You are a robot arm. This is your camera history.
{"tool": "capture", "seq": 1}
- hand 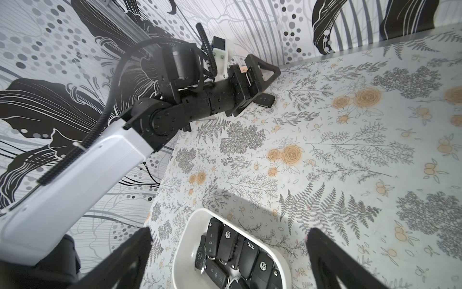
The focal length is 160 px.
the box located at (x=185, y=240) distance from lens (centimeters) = 39.3
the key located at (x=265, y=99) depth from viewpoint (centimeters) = 44.6
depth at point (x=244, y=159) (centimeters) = 43.8
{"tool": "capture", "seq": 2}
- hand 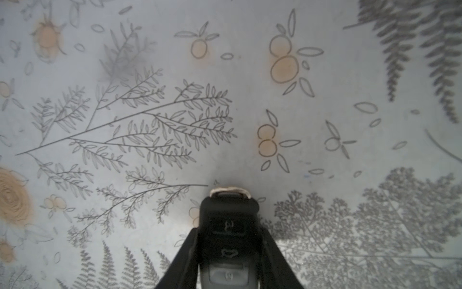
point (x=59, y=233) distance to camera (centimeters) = 12.3
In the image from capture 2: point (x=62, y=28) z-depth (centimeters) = 9.0
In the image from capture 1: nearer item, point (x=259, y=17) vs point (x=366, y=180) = point (x=366, y=180)
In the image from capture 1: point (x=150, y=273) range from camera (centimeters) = 49.8
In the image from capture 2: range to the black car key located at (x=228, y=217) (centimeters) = 8.4
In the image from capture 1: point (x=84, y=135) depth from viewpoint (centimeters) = 51.3
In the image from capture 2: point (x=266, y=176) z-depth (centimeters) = 9.0
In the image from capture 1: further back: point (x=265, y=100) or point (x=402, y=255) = point (x=265, y=100)
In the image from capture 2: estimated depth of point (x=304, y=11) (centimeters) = 7.2
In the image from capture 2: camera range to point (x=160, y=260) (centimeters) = 11.4
